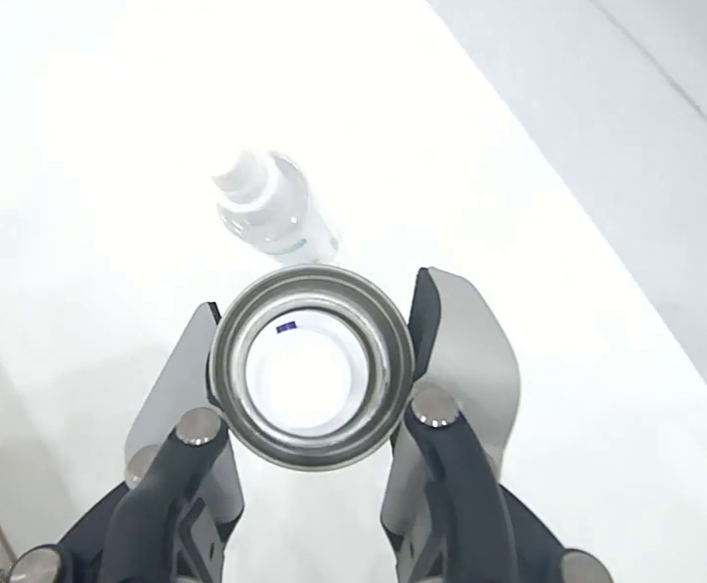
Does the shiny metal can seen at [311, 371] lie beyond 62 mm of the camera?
yes
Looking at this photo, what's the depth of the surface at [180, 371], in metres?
0.100 m
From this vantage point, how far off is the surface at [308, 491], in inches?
10.8 in
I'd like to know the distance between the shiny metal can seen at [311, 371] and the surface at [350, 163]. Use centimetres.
20.6 cm
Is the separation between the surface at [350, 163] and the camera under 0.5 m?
yes
